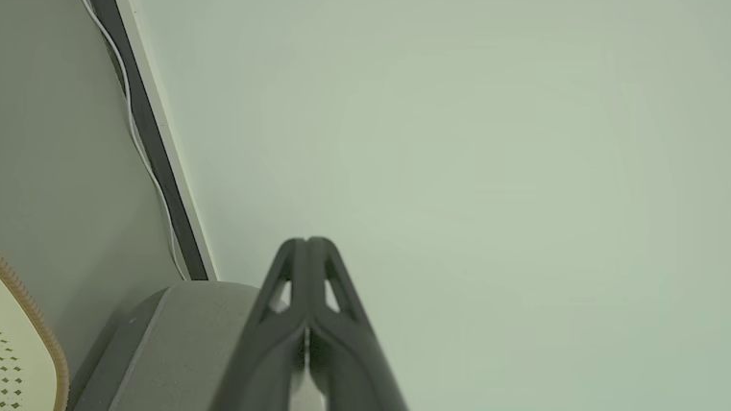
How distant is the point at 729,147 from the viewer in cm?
78.7

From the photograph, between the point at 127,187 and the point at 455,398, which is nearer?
the point at 127,187

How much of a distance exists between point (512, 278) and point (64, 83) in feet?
2.842

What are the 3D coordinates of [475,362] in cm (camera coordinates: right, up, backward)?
(25.1, -36.0, -110.6)

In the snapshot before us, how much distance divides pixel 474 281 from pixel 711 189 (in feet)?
1.340

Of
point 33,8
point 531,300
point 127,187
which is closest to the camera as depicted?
point 33,8

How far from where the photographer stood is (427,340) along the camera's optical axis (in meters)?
1.083

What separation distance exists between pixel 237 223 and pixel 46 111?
430 mm

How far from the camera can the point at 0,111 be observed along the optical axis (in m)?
0.534

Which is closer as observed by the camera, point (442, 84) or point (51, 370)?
point (51, 370)

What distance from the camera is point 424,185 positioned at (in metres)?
0.878

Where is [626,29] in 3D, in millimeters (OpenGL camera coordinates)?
(360, 244, -714)

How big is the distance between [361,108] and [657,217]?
532mm

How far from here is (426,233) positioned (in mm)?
933

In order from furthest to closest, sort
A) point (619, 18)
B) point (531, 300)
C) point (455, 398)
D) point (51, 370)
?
1. point (455, 398)
2. point (531, 300)
3. point (619, 18)
4. point (51, 370)

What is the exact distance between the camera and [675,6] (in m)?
0.690

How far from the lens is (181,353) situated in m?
0.641

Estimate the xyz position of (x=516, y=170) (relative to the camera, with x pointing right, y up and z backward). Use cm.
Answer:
(25.2, 5.8, -84.5)

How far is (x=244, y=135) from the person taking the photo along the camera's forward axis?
85.2cm

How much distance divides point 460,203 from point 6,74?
74.1cm

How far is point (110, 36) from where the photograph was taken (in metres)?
0.747

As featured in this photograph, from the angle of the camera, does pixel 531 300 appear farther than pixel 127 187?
Yes

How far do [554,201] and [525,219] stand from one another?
57 mm
